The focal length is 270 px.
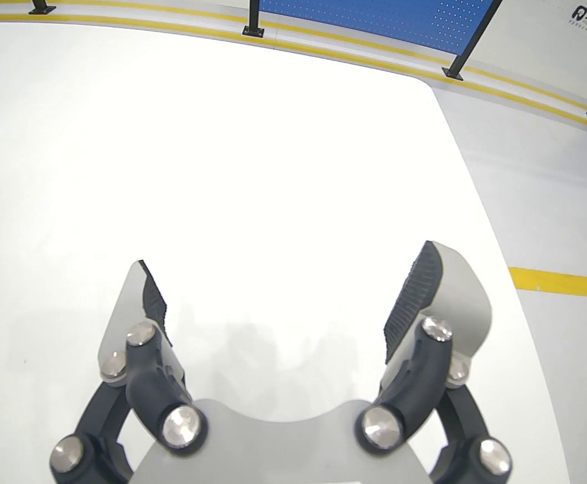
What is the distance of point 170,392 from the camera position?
0.067m

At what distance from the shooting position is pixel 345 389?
18.2 centimetres

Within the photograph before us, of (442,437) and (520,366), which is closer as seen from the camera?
(442,437)

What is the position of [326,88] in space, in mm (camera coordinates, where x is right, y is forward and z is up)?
(46, 369, 217)

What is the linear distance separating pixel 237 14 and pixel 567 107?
2.560 m

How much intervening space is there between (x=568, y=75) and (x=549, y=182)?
1.061m

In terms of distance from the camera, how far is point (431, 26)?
1.544 meters

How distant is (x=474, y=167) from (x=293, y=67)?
4.751ft

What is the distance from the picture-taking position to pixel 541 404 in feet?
0.635

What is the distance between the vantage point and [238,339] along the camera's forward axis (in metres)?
0.188

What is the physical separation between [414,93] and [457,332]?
0.436 meters

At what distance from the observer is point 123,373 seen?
3.13 inches

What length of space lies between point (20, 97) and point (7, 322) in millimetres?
265

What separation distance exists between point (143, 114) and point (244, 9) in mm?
1516

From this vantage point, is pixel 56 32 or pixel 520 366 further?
pixel 56 32

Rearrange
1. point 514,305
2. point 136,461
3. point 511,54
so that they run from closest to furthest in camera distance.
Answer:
point 136,461
point 514,305
point 511,54

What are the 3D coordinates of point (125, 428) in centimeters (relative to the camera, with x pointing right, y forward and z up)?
(-9.3, 15.0, -10.4)

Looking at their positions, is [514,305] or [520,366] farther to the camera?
[514,305]

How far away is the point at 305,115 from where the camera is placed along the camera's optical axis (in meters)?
0.329

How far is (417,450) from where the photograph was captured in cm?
16.8

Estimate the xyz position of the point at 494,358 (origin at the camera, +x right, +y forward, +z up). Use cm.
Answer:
(15.6, 20.7, -9.1)

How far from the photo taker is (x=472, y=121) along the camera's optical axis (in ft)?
5.447

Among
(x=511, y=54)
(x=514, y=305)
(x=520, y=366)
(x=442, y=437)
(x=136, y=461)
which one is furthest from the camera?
(x=511, y=54)
